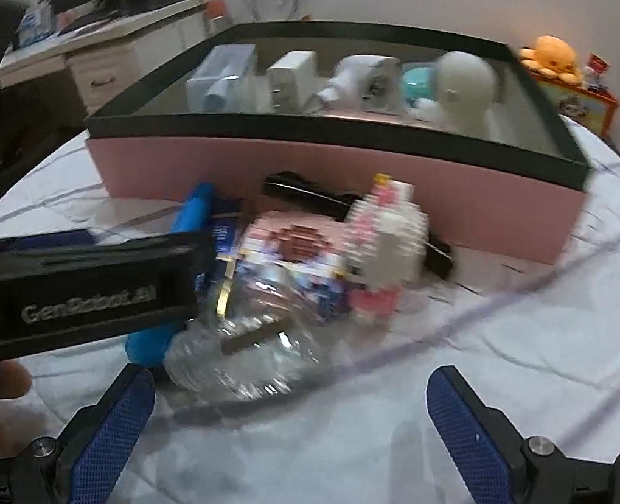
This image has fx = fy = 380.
Work out how far the spot at pixel (483, 308) is from the camera's viewpoint. Report lengths in centimetres. Leave out the unit. Answer: 15.3
Depth reading at the spot at pixel (345, 192) (centimetres)? Leave out the unit. Answer: 17.8
Please compute the straight-line distance between the spot at pixel (483, 308) and the spot at pixel (294, 229). Report lengths in centimetres. Leave out the unit. Answer: 9.2
What's the camera's distance to the spot at pixel (294, 229) (centimetres)? Leave out the unit. Answer: 16.5
